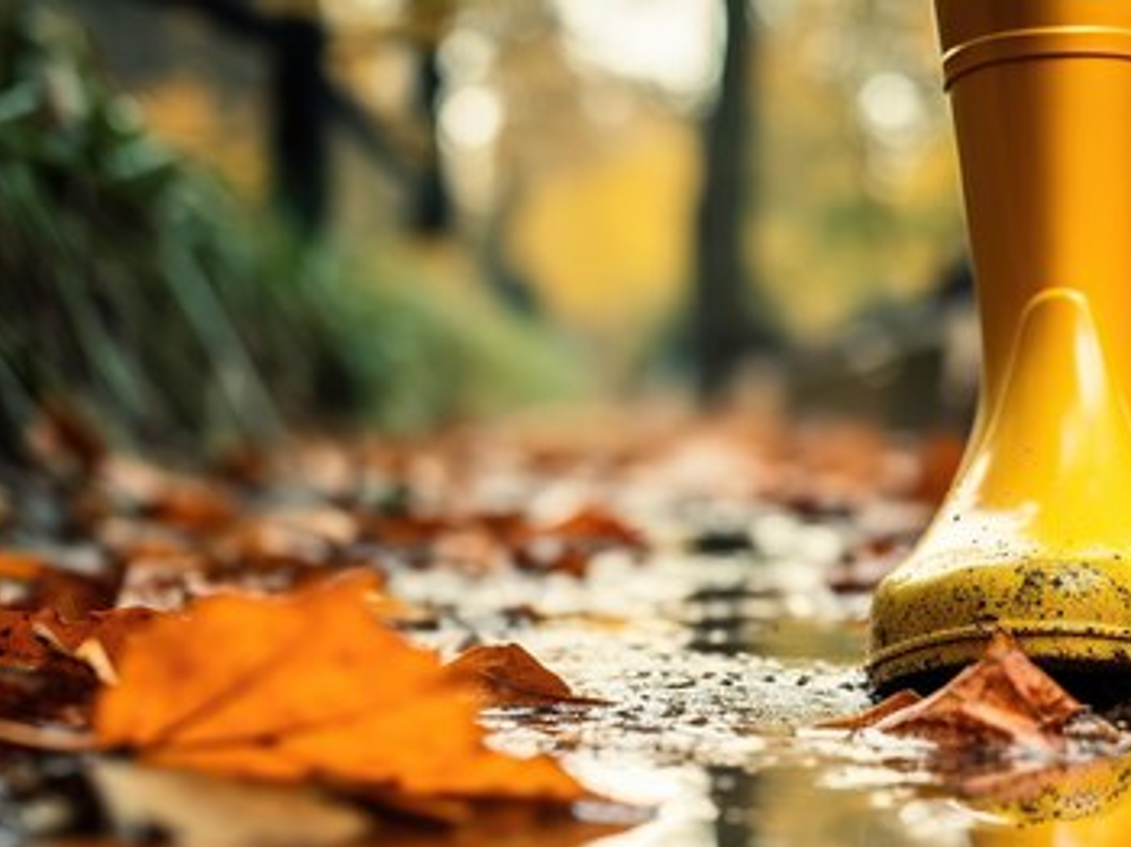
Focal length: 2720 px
Of the boot sole at (1038, 648) and the dry brown leaf at (308, 699), the camera is closer to the dry brown leaf.
